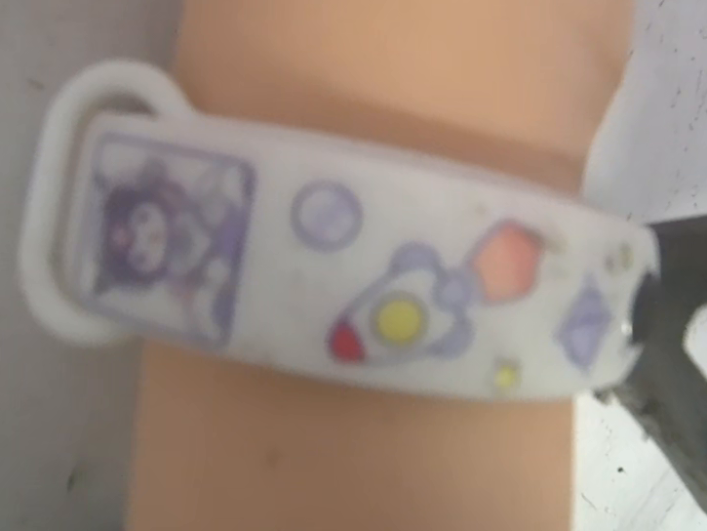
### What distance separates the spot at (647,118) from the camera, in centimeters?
Roughly 15.8 centimeters.

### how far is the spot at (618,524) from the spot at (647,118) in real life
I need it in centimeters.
Roughly 11.8 centimeters.

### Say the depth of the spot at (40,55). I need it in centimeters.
Roughly 7.0 centimeters.

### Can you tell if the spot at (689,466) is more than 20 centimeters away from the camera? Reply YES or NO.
NO.

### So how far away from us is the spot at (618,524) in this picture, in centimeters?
Roughly 21.2 centimeters.

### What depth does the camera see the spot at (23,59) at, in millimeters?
Roughly 69 millimeters.

